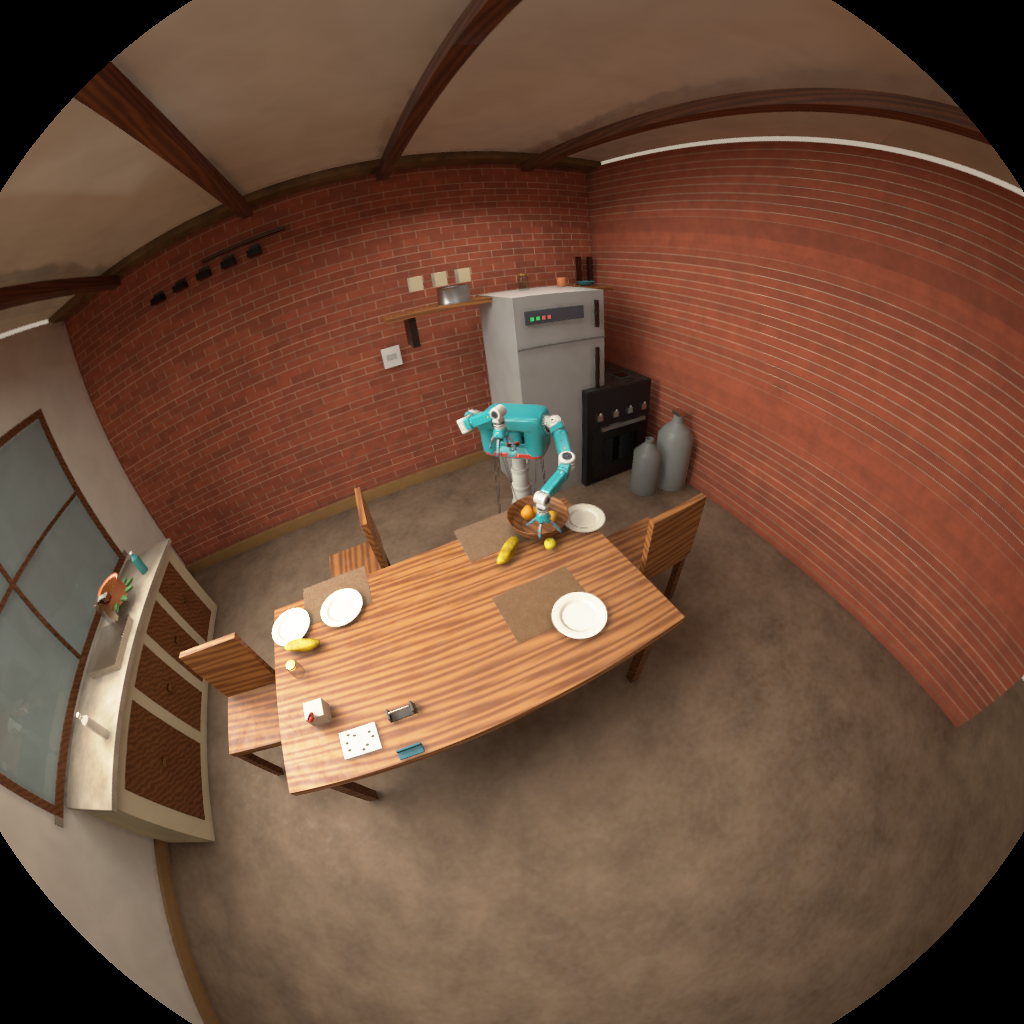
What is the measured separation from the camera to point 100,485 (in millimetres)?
1795

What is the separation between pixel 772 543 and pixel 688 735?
195.5cm

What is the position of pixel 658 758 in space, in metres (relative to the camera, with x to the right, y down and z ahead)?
(0.830, 1.396, 1.616)

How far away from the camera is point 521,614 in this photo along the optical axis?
1.672 m

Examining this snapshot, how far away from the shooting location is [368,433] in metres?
3.470

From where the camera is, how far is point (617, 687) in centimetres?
201.7

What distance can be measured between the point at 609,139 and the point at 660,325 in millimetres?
1852

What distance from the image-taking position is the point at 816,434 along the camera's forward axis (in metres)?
1.986

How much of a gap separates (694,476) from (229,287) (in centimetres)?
479.5

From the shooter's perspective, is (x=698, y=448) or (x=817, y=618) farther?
(x=698, y=448)

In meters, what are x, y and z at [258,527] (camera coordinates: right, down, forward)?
(-2.825, 0.173, 3.375)

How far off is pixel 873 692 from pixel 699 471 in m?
2.639

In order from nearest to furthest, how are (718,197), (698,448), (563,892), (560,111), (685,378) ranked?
(563,892) → (560,111) → (718,197) → (685,378) → (698,448)

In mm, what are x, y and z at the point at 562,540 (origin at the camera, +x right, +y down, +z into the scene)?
(285, 161, 2034)

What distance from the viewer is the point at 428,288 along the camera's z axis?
9.574 feet

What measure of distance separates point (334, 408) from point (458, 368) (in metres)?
1.319

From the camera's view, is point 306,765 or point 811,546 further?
point 811,546

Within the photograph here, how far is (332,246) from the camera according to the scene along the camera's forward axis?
229.9 centimetres

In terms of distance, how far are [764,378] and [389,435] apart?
353.5cm

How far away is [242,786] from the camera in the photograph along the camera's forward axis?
4.808 ft

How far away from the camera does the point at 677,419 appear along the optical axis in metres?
3.079

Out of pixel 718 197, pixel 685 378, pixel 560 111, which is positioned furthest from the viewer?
pixel 685 378

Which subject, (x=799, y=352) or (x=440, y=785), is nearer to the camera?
(x=440, y=785)
